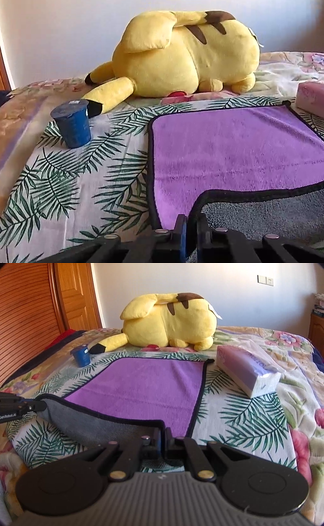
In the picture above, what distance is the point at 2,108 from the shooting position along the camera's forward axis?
1.889ft

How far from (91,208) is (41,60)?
1.617m

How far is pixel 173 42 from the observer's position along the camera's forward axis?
0.533 metres

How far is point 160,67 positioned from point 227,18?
0.770 feet

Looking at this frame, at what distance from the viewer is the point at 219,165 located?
29.3 centimetres

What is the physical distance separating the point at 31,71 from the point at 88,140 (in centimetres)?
151.4

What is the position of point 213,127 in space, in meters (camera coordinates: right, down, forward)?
(0.085, -0.007, 0.382)

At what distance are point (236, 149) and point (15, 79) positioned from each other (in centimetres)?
182.3

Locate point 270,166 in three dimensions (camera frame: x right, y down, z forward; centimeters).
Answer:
(14.2, 4.3, 28.0)

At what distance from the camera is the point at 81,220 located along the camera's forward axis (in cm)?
24.2

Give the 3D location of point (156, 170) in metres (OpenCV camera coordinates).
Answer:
(-0.008, 0.050, 0.296)

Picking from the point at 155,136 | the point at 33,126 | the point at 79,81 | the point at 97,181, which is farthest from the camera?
the point at 79,81

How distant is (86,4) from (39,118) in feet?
3.846

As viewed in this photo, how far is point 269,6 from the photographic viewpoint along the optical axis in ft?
4.482

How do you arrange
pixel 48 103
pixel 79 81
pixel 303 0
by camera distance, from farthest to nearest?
pixel 303 0 > pixel 79 81 > pixel 48 103

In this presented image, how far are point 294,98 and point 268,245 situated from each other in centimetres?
49.3

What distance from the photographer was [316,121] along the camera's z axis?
38.2 centimetres

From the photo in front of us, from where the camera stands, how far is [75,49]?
149.7 cm

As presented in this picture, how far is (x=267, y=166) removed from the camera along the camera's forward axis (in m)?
0.279

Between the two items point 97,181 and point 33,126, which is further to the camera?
point 33,126

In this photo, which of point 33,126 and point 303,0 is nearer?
point 33,126

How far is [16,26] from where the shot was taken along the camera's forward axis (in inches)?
52.67

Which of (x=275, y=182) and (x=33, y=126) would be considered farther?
(x=33, y=126)
